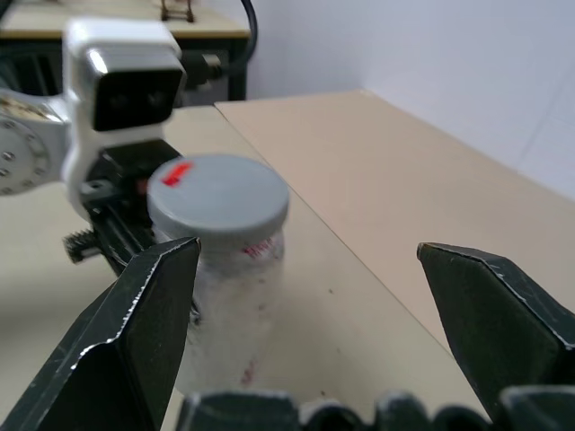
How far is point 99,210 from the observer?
0.168 metres

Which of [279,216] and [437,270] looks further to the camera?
[279,216]

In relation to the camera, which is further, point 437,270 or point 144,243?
point 144,243

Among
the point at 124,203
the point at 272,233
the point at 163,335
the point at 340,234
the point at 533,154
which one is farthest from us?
the point at 533,154

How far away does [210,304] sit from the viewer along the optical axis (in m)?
0.133

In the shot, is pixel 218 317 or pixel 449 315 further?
pixel 218 317

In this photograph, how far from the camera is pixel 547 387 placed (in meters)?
0.059

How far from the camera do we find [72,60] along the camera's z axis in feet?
0.487

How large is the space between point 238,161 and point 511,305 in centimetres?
10.7

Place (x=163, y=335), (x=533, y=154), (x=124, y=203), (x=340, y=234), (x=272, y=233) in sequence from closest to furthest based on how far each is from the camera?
(x=163, y=335) → (x=272, y=233) → (x=124, y=203) → (x=340, y=234) → (x=533, y=154)

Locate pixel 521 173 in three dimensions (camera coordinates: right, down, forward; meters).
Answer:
(0.409, -0.071, 0.603)

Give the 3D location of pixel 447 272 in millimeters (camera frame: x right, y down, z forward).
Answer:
(41, 14, 88)

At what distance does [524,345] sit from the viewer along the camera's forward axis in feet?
0.208

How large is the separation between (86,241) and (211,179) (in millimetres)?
82

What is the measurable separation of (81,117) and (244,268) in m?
0.113

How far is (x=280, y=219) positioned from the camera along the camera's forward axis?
0.125 meters

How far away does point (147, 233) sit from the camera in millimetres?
165

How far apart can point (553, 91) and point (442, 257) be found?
61.5cm

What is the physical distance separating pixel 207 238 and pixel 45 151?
158mm

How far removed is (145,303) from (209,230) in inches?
2.01

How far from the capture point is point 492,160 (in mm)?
637

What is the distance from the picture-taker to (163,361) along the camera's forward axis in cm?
7.3

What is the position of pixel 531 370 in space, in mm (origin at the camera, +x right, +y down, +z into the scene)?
(44, 28, 62)
